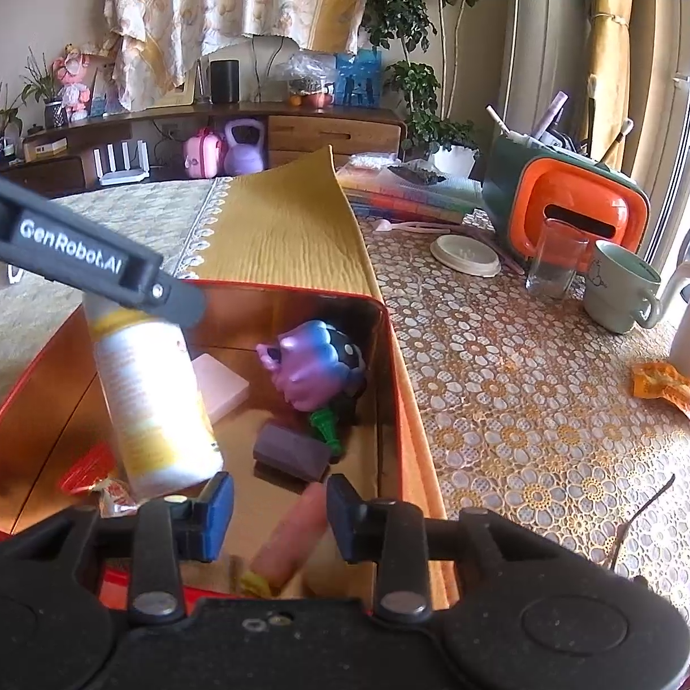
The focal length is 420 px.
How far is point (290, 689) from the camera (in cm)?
4.1
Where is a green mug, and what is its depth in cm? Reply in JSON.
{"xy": [621, 285], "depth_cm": 30.2}
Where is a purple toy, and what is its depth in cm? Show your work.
Pixel: (316, 364)
Edge pixels: (275, 386), (357, 347)
Size in pixels = √((357 - 275)² + (386 - 347)²) = 91 px
Real size ≈ 4.9 cm
Distance = focal length × real size / size in pixels = 420 × 4.9 / 91 = 22.6 cm
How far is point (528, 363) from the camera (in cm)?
29.7
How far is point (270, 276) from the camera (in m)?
0.372
